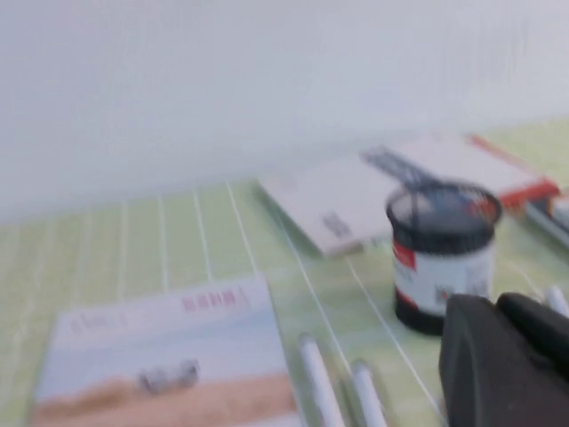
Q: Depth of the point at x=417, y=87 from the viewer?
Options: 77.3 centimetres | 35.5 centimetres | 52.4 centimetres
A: 77.3 centimetres
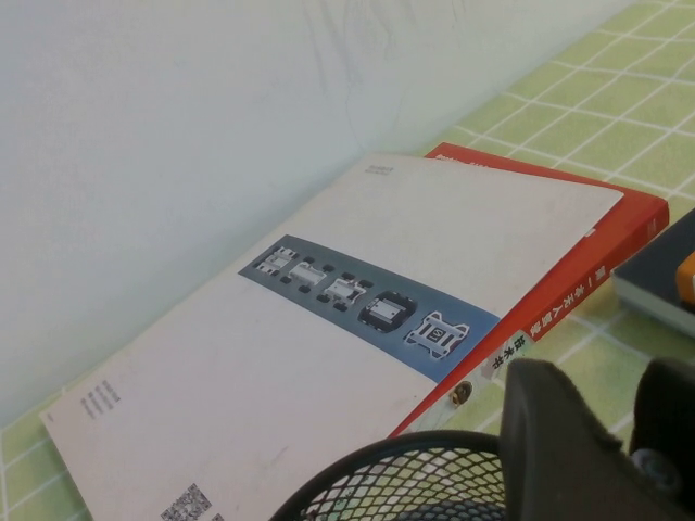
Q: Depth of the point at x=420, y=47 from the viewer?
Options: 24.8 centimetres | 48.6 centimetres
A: 48.6 centimetres
